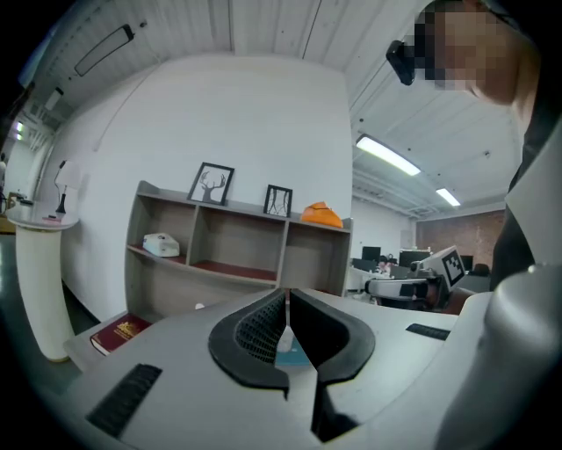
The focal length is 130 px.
Query: In this picture, how far from the camera is pixel (342, 232)?
a) 6.5 inches
b) 11.2 inches
c) 19.4 inches
Result: c)
Query: What distance is there between pixel (342, 232) and pixel (371, 121)?
a) 574.5 inches
b) 76.0 inches
c) 292.7 inches
d) 149.1 inches
Result: b)
Query: Does pixel (277, 234) appear deeper in the image than pixel (350, 139)?
a) Yes
b) No
Result: b)
Query: Pixel (371, 121) closer than pixel (232, 296)?
a) Yes
b) No
Result: b)
Query: Of pixel (169, 276) and pixel (370, 187), which is a longer way from the camera?
a) pixel (169, 276)
b) pixel (370, 187)
Result: b)
